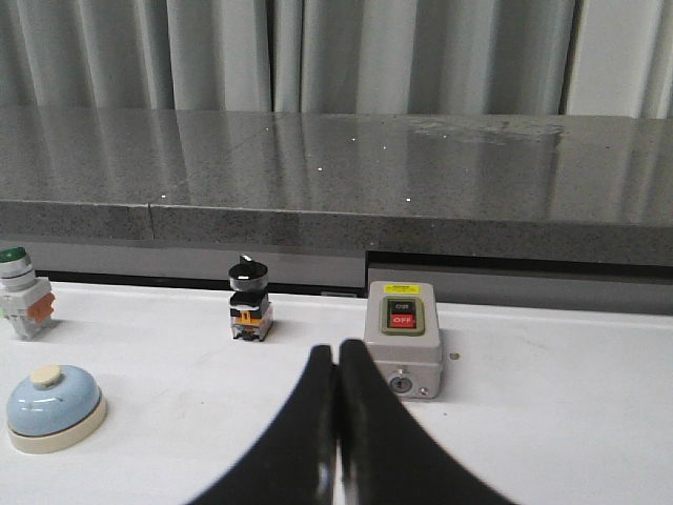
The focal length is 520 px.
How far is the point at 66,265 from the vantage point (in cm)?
58.6

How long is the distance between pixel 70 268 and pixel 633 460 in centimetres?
56.2

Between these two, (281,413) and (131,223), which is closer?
(281,413)

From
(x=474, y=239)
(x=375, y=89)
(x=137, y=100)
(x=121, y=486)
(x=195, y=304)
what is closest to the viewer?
(x=121, y=486)

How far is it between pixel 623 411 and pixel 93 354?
0.433 meters

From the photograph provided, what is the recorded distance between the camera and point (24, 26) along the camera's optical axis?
43.33 inches

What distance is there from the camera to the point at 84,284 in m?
0.575

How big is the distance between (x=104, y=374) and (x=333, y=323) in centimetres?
20.5

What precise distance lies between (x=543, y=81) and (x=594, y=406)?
81.5 centimetres

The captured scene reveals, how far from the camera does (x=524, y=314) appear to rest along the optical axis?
0.514 meters

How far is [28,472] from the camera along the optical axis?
13.30 inches

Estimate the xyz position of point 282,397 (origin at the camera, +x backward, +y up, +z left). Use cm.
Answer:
(-40.7, -12.3, 4.0)

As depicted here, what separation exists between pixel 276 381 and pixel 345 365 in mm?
342

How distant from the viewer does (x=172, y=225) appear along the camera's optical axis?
1.758ft

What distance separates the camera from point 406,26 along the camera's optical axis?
1035 millimetres

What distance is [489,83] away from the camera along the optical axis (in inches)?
41.83

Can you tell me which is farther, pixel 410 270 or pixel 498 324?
pixel 410 270

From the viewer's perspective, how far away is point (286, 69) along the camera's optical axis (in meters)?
1.078

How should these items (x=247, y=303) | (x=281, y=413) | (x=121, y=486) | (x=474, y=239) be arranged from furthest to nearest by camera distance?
1. (x=474, y=239)
2. (x=247, y=303)
3. (x=121, y=486)
4. (x=281, y=413)

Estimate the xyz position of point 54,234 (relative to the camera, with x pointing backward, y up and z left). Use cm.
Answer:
(-55.9, 0.7, 29.8)

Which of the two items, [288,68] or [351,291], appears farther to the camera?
[288,68]

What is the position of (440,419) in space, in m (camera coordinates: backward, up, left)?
(-0.382, -0.131, -0.079)

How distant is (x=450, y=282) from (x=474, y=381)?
13.4 cm
